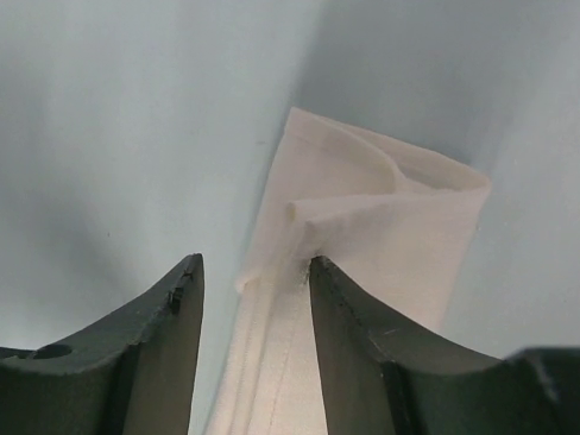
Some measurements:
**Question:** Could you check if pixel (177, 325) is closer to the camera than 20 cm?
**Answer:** yes

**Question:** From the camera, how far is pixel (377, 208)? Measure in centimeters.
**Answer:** about 17.9 cm

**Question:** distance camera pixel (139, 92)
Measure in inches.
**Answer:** about 8.3 in

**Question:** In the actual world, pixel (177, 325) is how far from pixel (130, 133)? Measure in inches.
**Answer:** about 5.6 in

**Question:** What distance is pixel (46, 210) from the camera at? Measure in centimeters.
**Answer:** about 23.6 cm

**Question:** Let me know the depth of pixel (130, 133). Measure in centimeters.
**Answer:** about 21.5 cm

